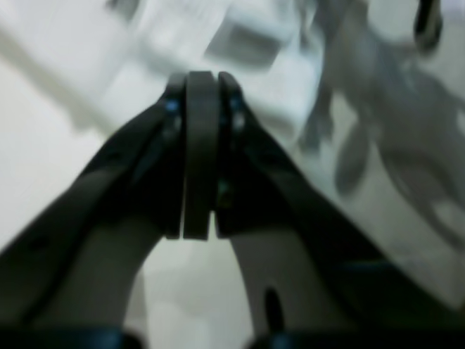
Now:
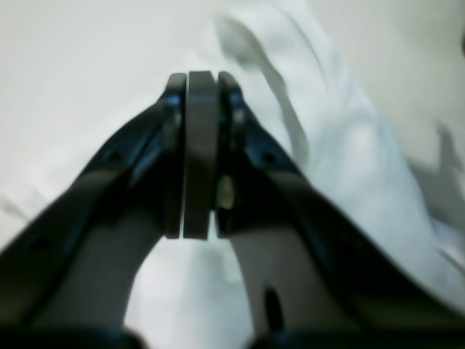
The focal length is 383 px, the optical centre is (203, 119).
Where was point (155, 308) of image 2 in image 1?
[21, 103]
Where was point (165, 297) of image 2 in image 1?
[33, 94]
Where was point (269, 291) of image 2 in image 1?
on the gripper
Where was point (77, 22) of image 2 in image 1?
out of view
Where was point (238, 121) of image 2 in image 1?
on the gripper
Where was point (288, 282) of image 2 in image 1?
on the gripper
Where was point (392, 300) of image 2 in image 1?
on the gripper
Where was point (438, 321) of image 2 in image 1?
on the gripper
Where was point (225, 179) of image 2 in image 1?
on the gripper
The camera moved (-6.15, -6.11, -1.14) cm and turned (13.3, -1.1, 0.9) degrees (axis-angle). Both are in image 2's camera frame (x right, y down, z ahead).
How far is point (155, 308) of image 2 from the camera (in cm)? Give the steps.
Same point in image 1: (21, 103)
Lens distortion: small
Without the rotation = (21, 103) rotated by (-13.3, 1.1, -0.9) degrees = (27, 195)
Shift in x = 27 - 155 = -128 px
Pixels from centre = 27 - 203 = -176 px
Depth = (focal length × move right - pixels from centre × move ahead) / shift = (383 × (-6.15) - (-176) × (-1.14)) / (-128) = (-2355.45 - 200.64) / (-128) = -2556.09 / (-128) = 20.0 cm
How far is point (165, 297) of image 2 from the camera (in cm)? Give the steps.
Same point in image 1: (33, 94)
Lens distortion: small
Without the rotation = (33, 94) rotated by (-13.3, 1.1, -0.9) degrees = (40, 186)
Shift in x = 40 - 165 = -125 px
Pixels from centre = 40 - 203 = -163 px
Depth = (focal length × move right - pixels from centre × move ahead) / shift = (383 × (-6.15) - (-163) × (-1.14)) / (-125) = (-2355.45 - 185.82) / (-125) = -2541.27 / (-125) = 20.3 cm
